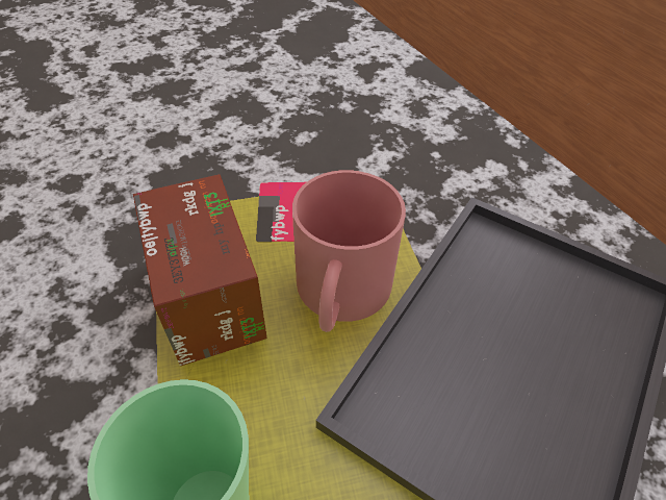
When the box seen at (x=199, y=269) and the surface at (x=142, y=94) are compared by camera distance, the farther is the surface at (x=142, y=94).
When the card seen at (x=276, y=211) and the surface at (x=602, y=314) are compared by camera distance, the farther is the card seen at (x=276, y=211).
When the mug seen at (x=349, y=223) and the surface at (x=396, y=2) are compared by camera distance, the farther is the surface at (x=396, y=2).
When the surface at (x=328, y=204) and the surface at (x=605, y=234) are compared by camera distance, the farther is the surface at (x=605, y=234).
